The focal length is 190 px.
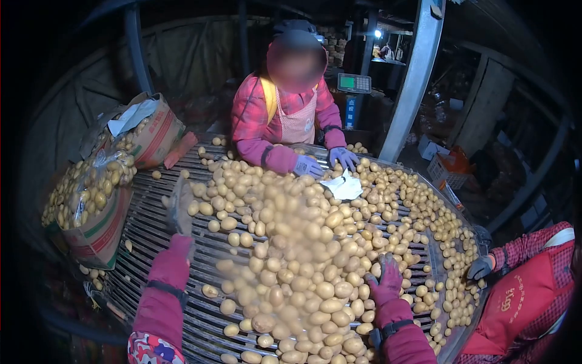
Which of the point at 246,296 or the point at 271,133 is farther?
the point at 271,133

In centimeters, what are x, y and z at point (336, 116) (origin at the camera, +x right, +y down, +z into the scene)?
(15.6, -41.0, 81.4)

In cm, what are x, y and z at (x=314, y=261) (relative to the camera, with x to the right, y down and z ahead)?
(3.1, 16.6, 51.2)

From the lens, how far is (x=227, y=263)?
519 millimetres

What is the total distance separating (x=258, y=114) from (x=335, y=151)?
367mm

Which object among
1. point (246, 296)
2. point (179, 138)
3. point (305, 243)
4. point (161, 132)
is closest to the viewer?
point (246, 296)

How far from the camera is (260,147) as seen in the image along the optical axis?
0.683 meters

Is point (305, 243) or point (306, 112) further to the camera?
point (306, 112)

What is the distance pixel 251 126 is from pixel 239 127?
1.77 inches

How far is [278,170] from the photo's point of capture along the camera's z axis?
0.700 m

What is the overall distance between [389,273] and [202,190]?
70.2 centimetres

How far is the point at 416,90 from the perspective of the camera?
0.565 meters

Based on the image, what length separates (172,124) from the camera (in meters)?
0.713

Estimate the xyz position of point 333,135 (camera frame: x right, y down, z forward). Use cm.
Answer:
(13.8, -30.2, 79.5)

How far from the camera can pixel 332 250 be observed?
20.34 inches

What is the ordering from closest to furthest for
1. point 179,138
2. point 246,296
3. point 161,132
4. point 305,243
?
point 246,296, point 305,243, point 161,132, point 179,138

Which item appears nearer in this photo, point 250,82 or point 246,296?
point 246,296

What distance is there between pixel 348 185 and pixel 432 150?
1.893 m

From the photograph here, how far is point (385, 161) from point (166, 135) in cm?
110.5

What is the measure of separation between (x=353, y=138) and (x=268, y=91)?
0.761 meters

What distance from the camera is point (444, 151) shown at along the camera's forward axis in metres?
1.741

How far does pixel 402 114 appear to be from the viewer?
2.151 feet

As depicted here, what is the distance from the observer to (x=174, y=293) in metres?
0.312
